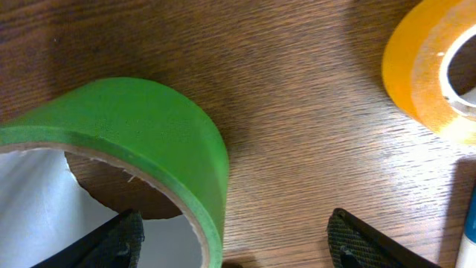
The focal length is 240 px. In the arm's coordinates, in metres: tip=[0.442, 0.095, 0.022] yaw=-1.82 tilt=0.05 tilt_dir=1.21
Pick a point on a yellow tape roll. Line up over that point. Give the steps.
Yellow tape roll: pixel (436, 27)
Going straight down, the gripper lands at: (239, 174)
Error right in the image ≈ 0.062 m
Error up in the image ≈ 0.070 m
Image right, in the arm's axes = (cos(yaw), sin(yaw)) = (cos(-1.82), sin(-1.82)) = (-0.247, -0.969)
Image up, in the arm's axes = (-sin(yaw), cos(yaw)) = (0.969, -0.247)
Move = error right × image right + error up × image up = 0.062 × (-0.247, -0.969) + 0.070 × (0.969, -0.247) = (0.053, -0.077) m
New position = tip + move = (0.442, 0.095) + (0.053, -0.077) = (0.495, 0.018) m
Length of the move = √(0.053² + (-0.077)²) = 0.093 m
Already lined up (within 0.02 m)? 0.093 ≥ 0.02, so no
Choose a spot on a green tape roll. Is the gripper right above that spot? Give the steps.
Green tape roll: pixel (124, 122)
Going straight down, the gripper lands at: (239, 174)
Error right in the image ≈ -0.031 m
Error up in the image ≈ 0.046 m
Image right, in the arm's axes = (cos(yaw), sin(yaw)) = (cos(-1.82), sin(-1.82)) = (-0.247, -0.969)
Image up, in the arm's axes = (-sin(yaw), cos(yaw)) = (0.969, -0.247)
Move = error right × image right + error up × image up = -0.031 × (-0.247, -0.969) + 0.046 × (0.969, -0.247) = (0.052, 0.019) m
New position = tip + move = (0.442, 0.095) + (0.052, 0.019) = (0.494, 0.114) m
Length of the move = √(0.052² + 0.019²) = 0.055 m
Lined up (within 0.02 m)? 0.055 ≥ 0.02, so no
